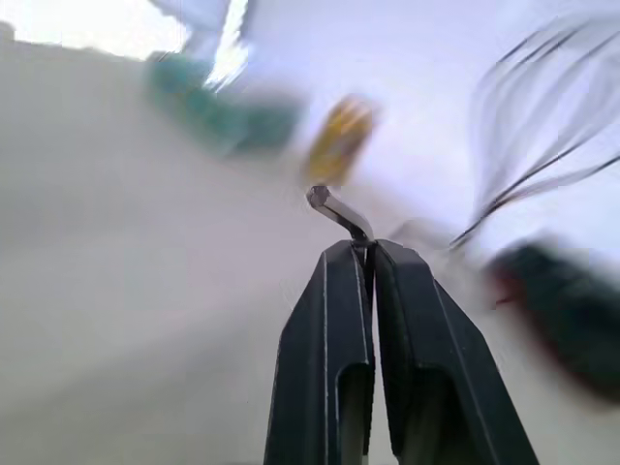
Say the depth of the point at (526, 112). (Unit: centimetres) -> 55.1
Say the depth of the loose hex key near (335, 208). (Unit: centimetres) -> 10.0
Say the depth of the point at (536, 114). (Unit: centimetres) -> 54.4
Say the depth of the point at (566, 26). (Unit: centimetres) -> 49.3
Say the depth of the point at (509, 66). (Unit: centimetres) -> 54.7
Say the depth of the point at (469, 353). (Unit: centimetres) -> 6.3
